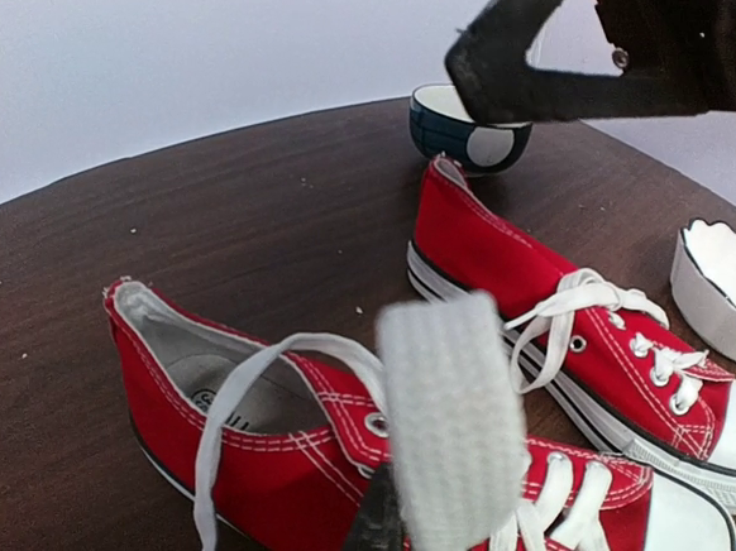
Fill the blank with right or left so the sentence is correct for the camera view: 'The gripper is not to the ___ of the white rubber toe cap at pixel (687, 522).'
Right.
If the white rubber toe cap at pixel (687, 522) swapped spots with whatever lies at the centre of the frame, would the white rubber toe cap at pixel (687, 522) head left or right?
Left.
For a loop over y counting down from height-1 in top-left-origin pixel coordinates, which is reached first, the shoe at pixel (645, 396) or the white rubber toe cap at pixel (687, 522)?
The white rubber toe cap.
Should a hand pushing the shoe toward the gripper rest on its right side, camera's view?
Yes.
